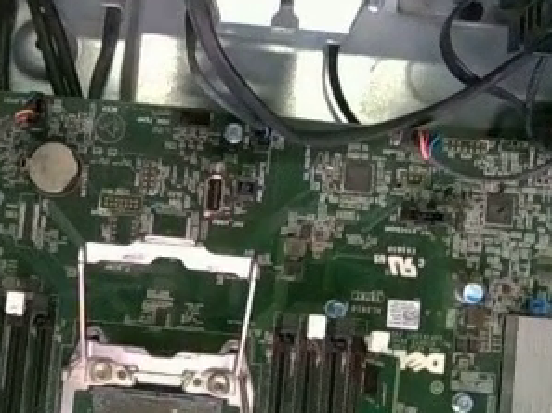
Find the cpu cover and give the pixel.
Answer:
(168, 255)

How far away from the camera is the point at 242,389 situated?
287mm

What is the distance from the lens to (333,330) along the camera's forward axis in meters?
0.284

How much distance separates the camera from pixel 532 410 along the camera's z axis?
29.5 centimetres

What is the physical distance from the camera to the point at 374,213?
30.6 centimetres

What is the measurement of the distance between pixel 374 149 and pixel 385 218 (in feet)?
0.093

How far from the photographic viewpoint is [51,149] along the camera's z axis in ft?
0.936

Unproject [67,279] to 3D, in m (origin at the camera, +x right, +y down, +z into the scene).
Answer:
(-0.083, 0.029, 0.287)

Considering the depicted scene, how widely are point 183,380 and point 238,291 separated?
0.136 feet

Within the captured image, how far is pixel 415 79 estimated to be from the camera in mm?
327

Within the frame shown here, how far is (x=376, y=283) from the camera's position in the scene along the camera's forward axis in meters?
0.304

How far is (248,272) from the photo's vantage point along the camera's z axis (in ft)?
0.978

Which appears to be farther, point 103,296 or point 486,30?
point 486,30

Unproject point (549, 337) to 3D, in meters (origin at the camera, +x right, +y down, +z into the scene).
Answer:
(0.105, 0.051, 0.301)

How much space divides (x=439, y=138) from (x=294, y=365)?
106mm

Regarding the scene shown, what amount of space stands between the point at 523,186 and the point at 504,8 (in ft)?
0.266

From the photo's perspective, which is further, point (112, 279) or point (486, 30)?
point (486, 30)
